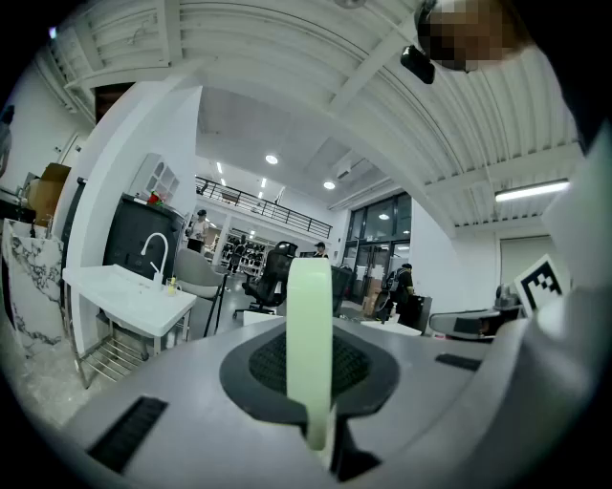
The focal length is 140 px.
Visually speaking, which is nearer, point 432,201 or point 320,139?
point 432,201

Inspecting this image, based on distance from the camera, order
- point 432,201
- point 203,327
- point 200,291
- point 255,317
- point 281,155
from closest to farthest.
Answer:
point 255,317 < point 200,291 < point 203,327 < point 432,201 < point 281,155

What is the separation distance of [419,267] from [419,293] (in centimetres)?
71.0

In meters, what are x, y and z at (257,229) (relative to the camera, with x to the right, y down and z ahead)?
(-2.202, -0.727, 6.654)

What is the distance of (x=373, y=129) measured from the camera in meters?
1.303

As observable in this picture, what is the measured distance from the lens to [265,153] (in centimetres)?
577.1

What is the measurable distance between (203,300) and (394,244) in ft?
18.480

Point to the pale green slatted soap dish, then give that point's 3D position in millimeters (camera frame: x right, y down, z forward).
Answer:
(309, 334), at (3, 48, 69)

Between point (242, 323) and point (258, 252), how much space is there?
5166 millimetres

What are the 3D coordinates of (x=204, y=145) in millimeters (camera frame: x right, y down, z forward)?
(-4715, -4709, 5205)

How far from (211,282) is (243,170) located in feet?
23.192

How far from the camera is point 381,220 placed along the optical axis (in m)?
5.544

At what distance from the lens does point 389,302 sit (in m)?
2.262

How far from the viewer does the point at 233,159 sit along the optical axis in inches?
240.07

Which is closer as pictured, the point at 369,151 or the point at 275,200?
the point at 369,151

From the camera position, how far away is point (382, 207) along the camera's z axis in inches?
223.96

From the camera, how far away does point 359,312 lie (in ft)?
12.454

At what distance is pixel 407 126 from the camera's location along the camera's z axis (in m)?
1.212
